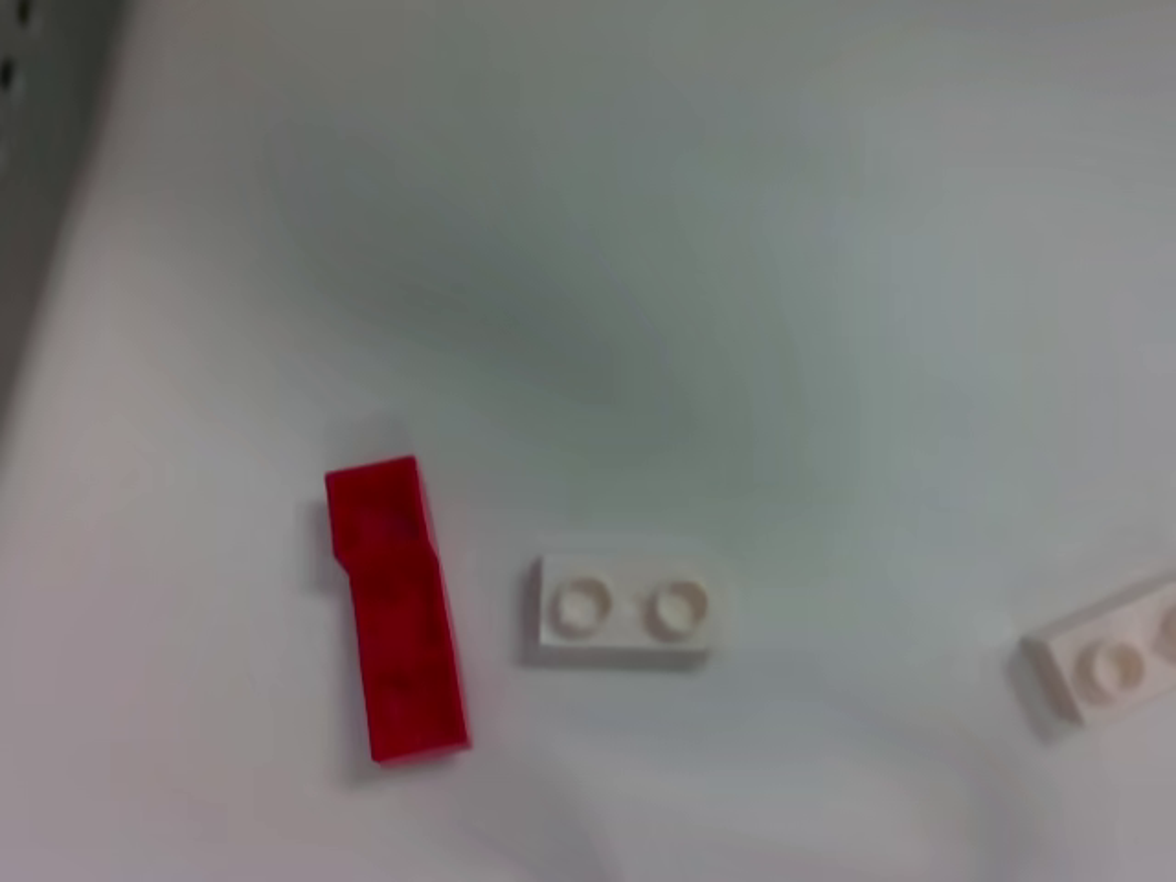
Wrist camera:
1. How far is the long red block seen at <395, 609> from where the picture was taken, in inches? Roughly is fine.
7in
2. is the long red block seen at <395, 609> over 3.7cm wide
No
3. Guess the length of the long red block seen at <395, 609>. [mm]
49mm
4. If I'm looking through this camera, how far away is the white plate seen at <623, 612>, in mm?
183mm
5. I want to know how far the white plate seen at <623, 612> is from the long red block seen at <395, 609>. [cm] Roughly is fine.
4cm
